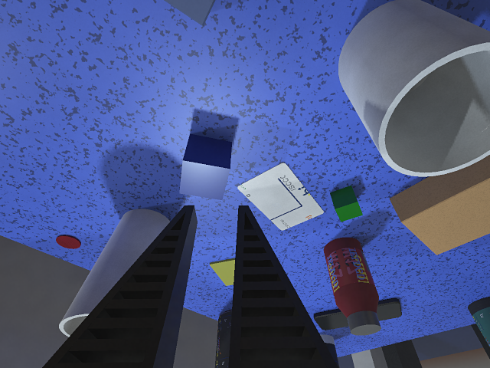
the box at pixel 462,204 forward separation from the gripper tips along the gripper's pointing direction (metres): 0.09
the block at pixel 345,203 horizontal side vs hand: right
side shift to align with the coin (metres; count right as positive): -0.20
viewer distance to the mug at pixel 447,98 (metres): 0.18
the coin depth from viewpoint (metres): 0.32
